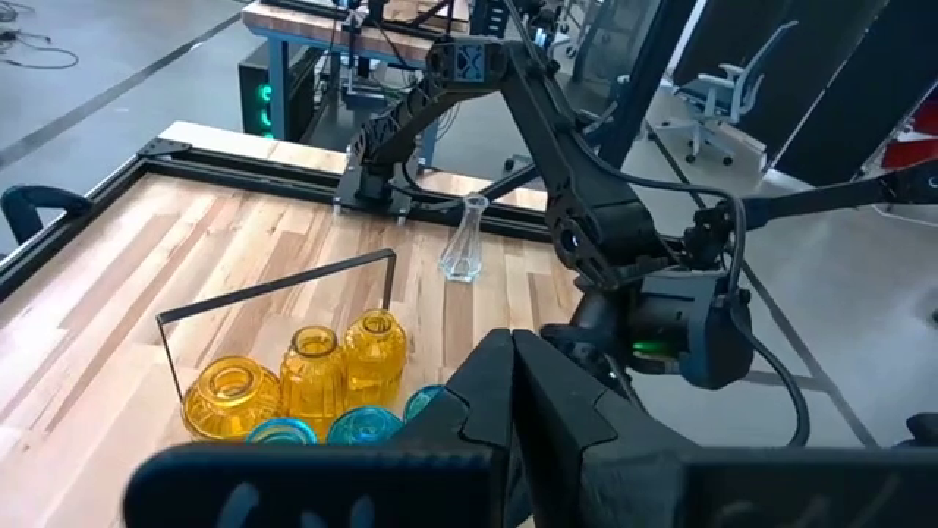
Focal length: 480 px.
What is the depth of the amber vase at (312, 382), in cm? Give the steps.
Physical span ≈ 5.1 cm
Opposite edges: (282, 382), (345, 382)
Span in pixels = 345 - 282 = 63 px
Depth = focal length · physical span / span in pixels = 480 · 5.1 / 63 = 38.9 cm
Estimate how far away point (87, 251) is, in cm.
61.1
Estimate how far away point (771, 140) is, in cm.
374.3
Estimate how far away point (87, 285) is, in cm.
57.0
